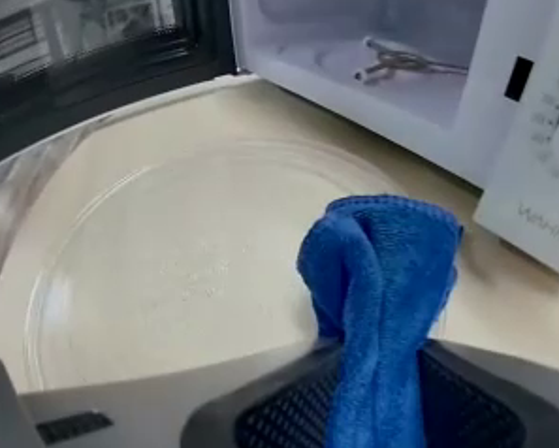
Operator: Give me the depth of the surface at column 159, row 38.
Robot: 31.4 centimetres
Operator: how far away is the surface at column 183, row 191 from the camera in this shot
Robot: 23.7 centimetres
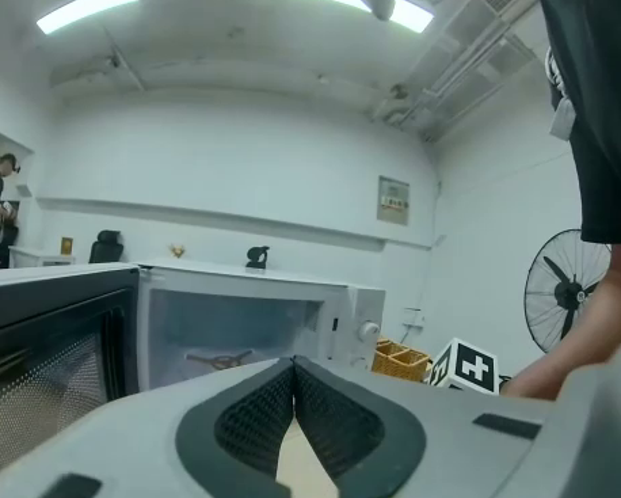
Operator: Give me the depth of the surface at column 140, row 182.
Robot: 173.6 centimetres
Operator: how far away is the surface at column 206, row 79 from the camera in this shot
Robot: 178.6 centimetres
